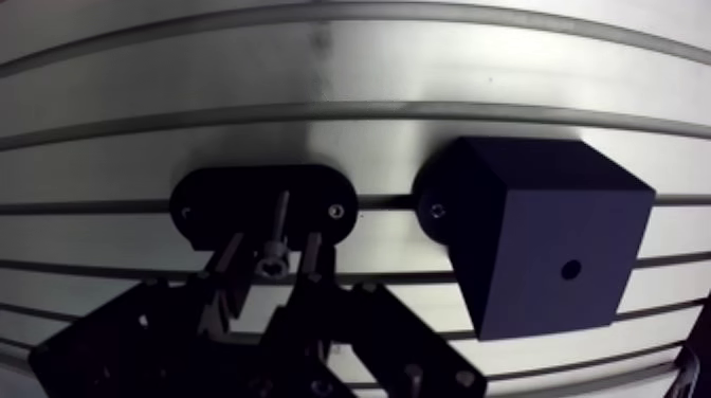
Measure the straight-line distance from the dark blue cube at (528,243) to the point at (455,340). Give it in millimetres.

The distance separating the dark blue cube at (528,243) and the point at (455,340) is roughly 140 mm.

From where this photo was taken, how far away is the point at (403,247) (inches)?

From where the picture was taken, the point at (403,247) is about 9.1 in away.

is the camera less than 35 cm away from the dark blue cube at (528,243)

yes

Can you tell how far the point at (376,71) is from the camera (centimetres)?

Looking through the camera, the point at (376,71) is about 18.8 cm away.

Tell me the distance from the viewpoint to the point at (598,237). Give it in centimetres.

From the lens, the point at (598,237) is about 14.7 cm away.

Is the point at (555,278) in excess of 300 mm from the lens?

no

